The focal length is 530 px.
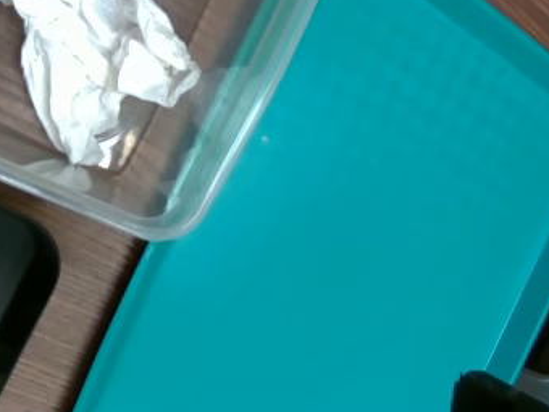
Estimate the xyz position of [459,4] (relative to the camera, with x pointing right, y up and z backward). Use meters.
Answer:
(0.114, 0.126, -0.344)

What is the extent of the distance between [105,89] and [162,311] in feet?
0.422

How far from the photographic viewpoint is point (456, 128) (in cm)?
37.1

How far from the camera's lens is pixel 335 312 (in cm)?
35.2

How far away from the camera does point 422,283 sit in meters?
0.380

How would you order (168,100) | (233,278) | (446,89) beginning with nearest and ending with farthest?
1. (168,100)
2. (233,278)
3. (446,89)

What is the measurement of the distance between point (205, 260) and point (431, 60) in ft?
0.639

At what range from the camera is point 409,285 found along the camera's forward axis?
1.230 ft

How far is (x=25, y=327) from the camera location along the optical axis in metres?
0.258

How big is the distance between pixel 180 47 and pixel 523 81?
26.3 centimetres

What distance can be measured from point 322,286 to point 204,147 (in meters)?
0.168

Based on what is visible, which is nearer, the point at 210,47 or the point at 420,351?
the point at 210,47

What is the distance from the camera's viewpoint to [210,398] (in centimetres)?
32.1

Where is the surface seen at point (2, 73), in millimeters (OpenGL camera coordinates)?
(-133, 65, -241)

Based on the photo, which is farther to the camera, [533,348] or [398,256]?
[533,348]

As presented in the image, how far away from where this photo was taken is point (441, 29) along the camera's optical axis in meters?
0.352

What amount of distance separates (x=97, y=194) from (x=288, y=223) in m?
0.119

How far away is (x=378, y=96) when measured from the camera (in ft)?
1.116

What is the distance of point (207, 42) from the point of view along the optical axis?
0.286 m

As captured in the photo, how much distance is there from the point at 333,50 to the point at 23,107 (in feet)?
0.593

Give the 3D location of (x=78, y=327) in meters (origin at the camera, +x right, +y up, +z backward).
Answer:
(-0.109, -0.067, -0.279)

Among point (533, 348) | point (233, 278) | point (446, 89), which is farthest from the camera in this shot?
point (533, 348)

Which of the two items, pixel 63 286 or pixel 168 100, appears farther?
pixel 63 286
